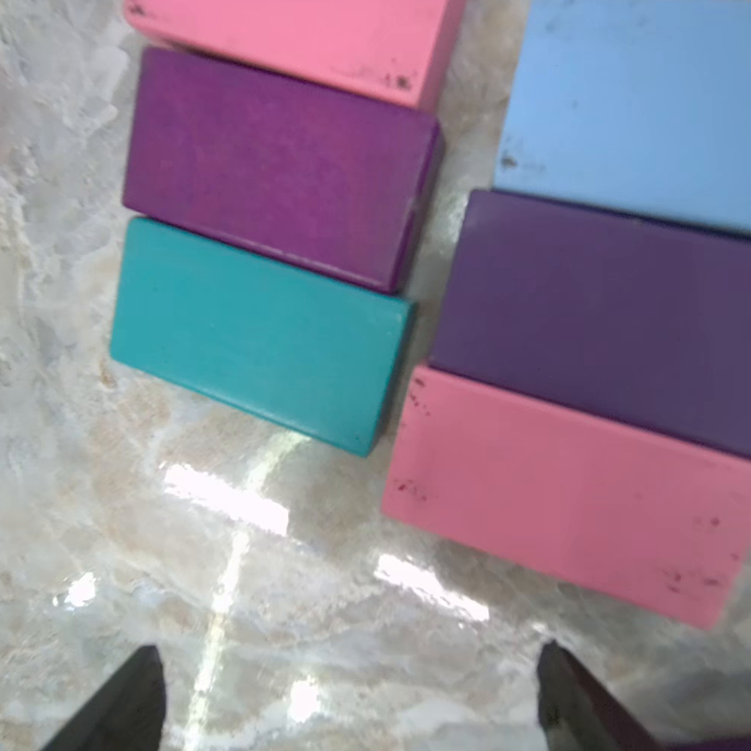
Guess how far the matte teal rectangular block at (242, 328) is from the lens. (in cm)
Roughly 10.0 centimeters from the viewpoint.

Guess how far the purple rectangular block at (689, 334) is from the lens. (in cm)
Roughly 8.0 centimeters from the viewpoint.

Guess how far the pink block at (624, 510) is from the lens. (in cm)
Roughly 8.7 centimeters from the viewpoint.

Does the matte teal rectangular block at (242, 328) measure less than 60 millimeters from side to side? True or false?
true

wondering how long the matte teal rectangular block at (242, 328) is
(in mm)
close to 59 millimeters

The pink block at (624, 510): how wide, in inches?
1.1 inches, roughly.

